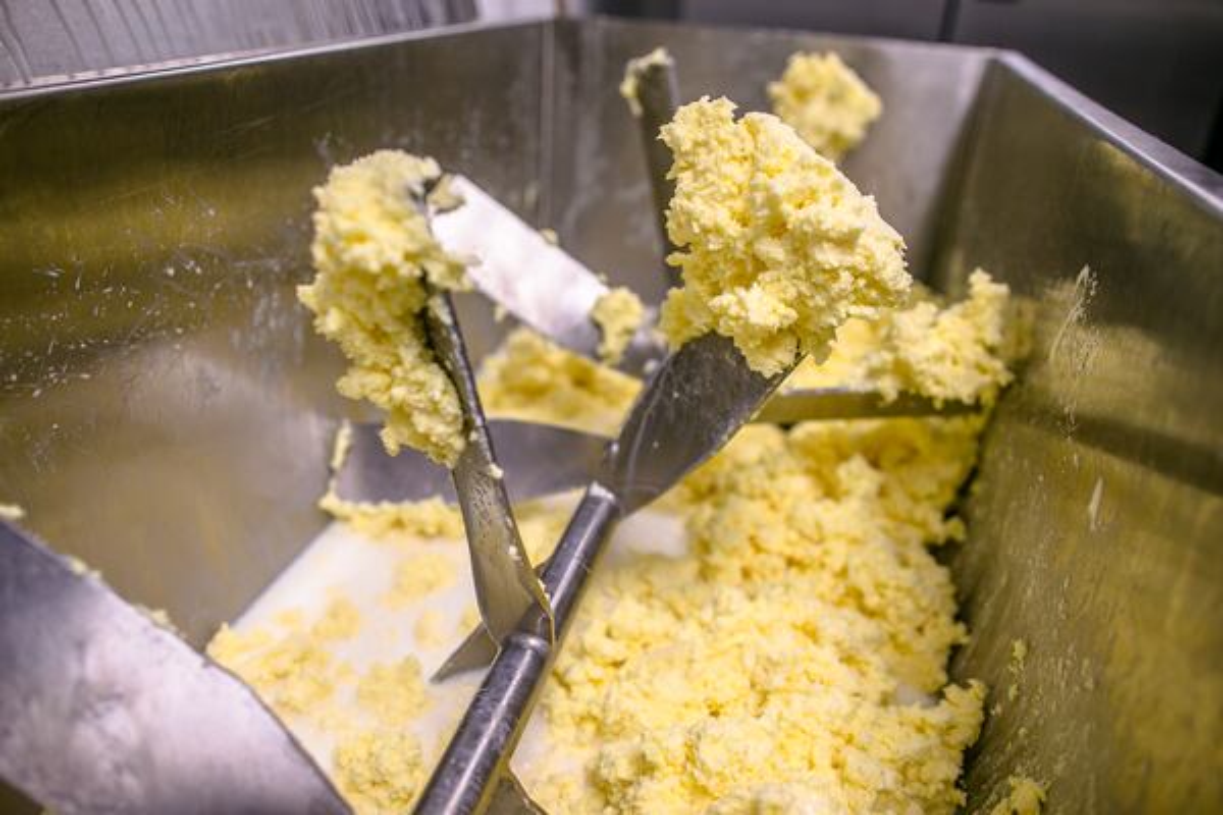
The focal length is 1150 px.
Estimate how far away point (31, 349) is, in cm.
72.5
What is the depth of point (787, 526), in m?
0.953
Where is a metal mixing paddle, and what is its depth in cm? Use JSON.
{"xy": [486, 496], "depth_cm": 72.5}
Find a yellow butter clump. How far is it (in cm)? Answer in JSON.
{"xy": [384, 298], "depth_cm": 64.5}
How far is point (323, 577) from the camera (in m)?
0.989
